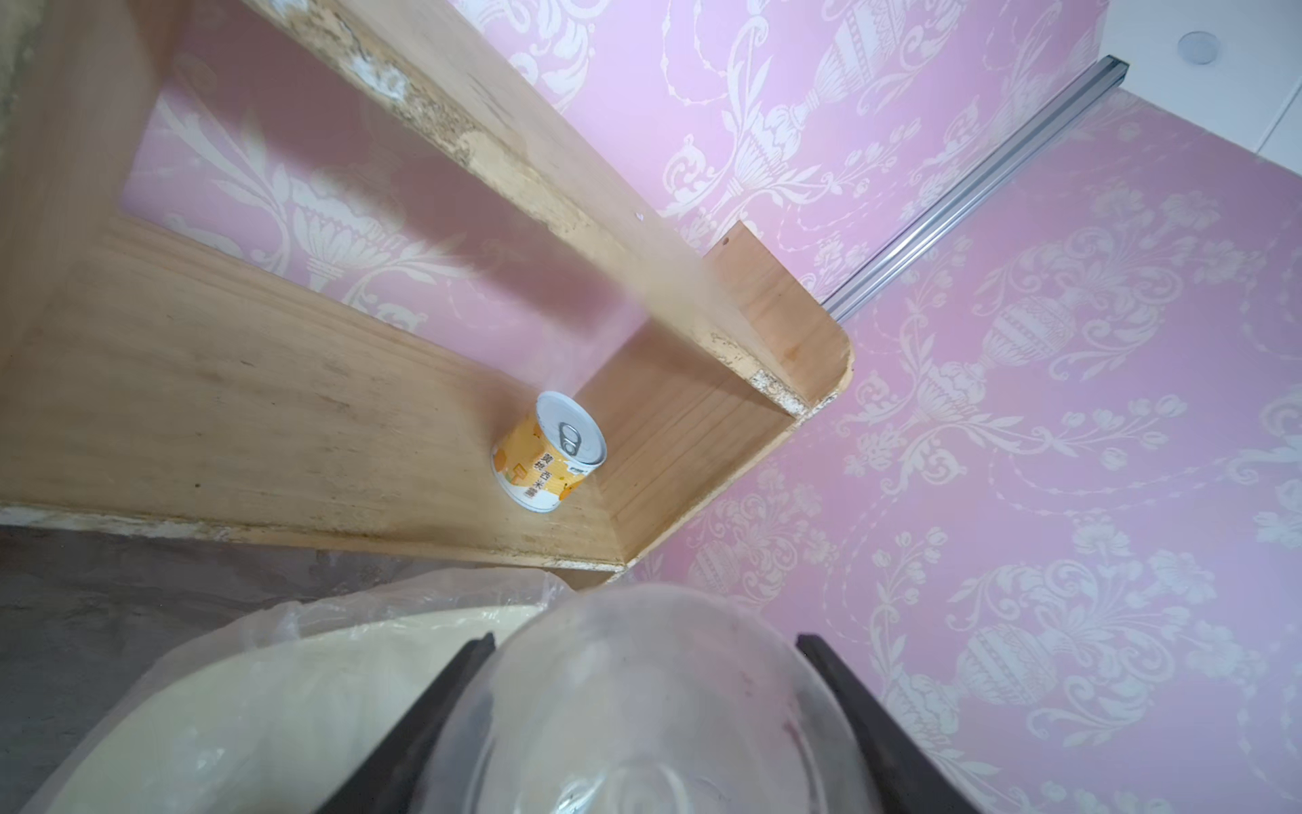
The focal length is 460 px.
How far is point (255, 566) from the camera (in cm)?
40.1
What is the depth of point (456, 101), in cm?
14.1
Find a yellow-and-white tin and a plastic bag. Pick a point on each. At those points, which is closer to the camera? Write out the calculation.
Yellow-and-white tin: at (549, 453), depth ≈ 35.1 cm
Plastic bag: at (255, 716), depth ≈ 15.5 cm
Compare the depths: 15.5 < 35.1
Closer: plastic bag
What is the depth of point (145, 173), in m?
0.279
